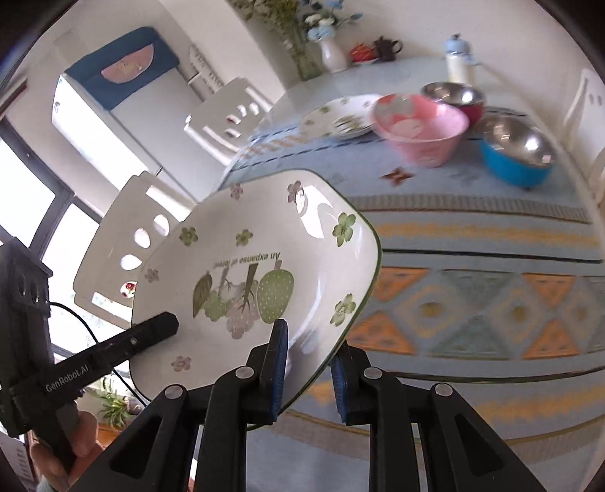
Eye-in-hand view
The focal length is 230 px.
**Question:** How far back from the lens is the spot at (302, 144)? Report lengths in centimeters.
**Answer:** 47.3 cm

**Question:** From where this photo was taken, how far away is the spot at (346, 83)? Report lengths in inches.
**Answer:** 25.0 in

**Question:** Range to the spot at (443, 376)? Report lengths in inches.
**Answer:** 6.2 in

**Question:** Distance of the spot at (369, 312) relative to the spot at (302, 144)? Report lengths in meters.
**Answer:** 0.385 m

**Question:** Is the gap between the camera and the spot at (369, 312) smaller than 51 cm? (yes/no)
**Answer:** Yes

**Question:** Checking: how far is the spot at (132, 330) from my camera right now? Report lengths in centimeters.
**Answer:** 11.9 cm

